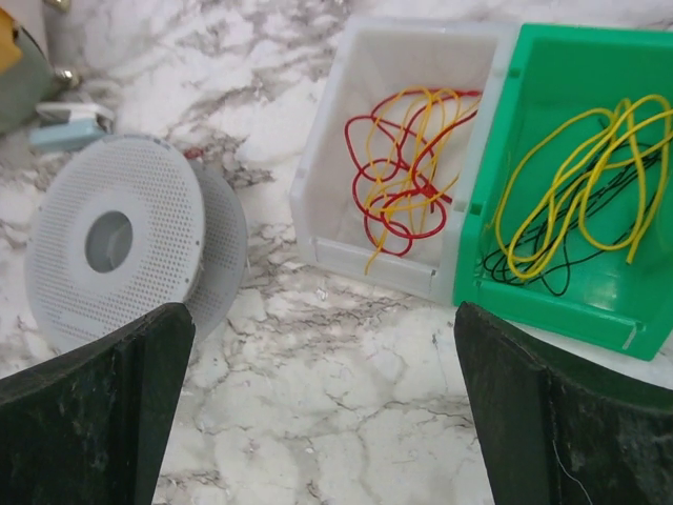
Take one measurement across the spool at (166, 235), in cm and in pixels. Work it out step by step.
Actual size ≈ 20.4 cm
Edge pixels: (28, 249), (246, 228)
Apparent size = √((246 - 28)² + (249 - 228)²) = 219 px
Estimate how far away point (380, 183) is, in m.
0.345
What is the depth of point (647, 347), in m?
0.261
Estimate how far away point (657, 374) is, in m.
0.289
